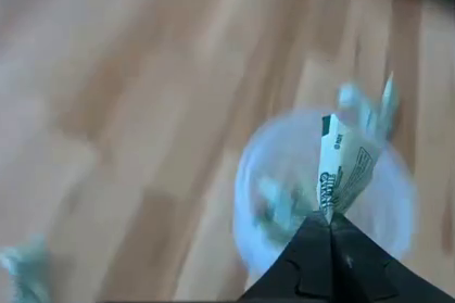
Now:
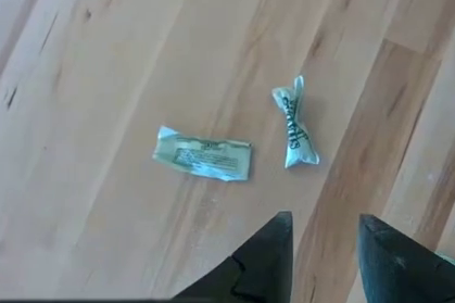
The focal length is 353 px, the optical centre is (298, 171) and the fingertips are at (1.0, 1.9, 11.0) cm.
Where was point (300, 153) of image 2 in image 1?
out of view
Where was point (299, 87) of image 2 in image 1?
[37, 249]
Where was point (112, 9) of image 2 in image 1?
out of view
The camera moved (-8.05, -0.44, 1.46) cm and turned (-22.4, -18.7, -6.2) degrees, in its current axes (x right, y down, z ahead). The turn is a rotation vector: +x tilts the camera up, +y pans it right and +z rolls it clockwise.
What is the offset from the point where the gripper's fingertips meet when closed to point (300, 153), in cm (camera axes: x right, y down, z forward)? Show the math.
In image 1: out of view, so can't triangulate
Depth by eye ≈ 22.9 cm
Right of the camera = (x - centre x) * depth / focal length = (300 - 298) * 22.9 / 353 = 0.1 cm
Down from the camera = (y - centre y) * depth / focal length = (153 - 171) * 22.9 / 353 = -1.2 cm
From the fingertips = (right, down, depth) - fingertips = (0.1, -1.2, 22.9) - (1.0, 1.9, 11.0) = (-0.9, -3.1, 11.9) cm
Between the fingers? no
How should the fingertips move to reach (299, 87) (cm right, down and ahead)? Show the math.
In image 1: (37, 249)
Lens distortion: small
Without the rotation = (37, 249) rotated by (22.4, 18.7, 6.2) degrees = (186, 88)
Shift in x = 186 - 299 = -113 px
Pixels from centre = 186 - 298 = -112 px
Depth = (focal length * move right - pixels from centre * move ahead) / shift = (353 * (-8.05) - (-112) * 1.46) / (-113) = (-2841.65 - (-163.52)) / (-113) = -2678.13 / (-113) = 23.7 cm
Right of the camera = (x - centre x) * depth / focal length = (299 - 298) * 23.7 / 353 = 0.1 cm
Down from the camera = (y - centre y) * depth / focal length = (87 - 171) * 23.7 / 353 = -5.6 cm
From the fingertips = (right, down, depth) - fingertips = (0.1, -5.6, 23.7) - (1.0, 1.9, 11.0) = (-0.9, -7.5, 12.7) cm
Between the fingers? no
